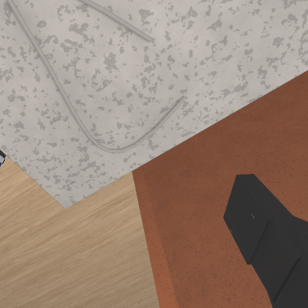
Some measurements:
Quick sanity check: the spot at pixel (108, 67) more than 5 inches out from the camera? yes
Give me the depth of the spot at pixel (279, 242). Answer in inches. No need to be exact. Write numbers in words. three inches
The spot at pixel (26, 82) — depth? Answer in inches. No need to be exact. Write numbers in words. twelve inches
